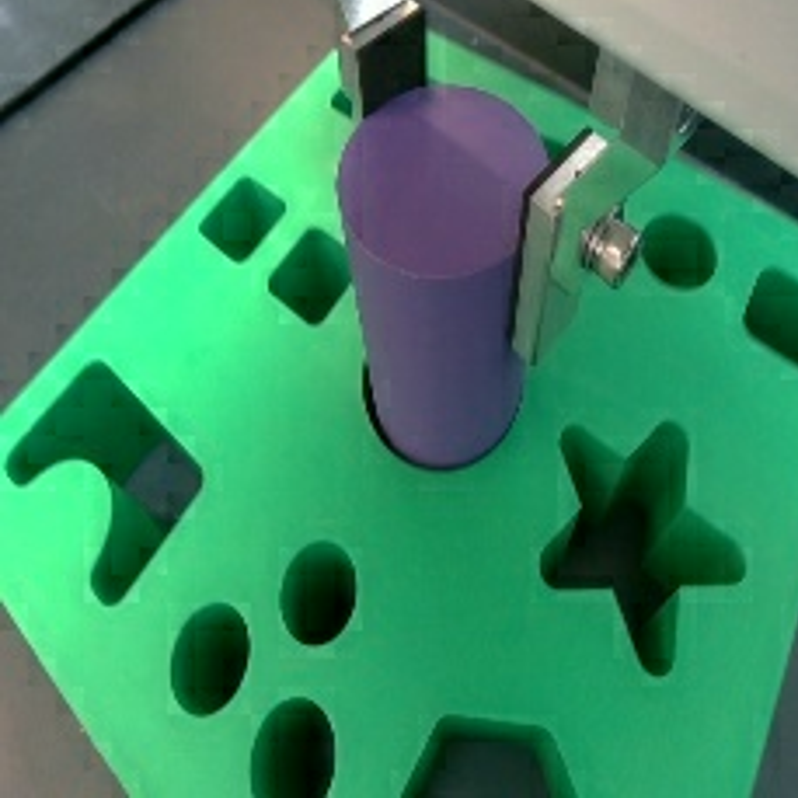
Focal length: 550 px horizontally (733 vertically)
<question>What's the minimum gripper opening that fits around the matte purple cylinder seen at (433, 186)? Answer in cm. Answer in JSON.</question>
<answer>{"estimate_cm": 3.6}</answer>
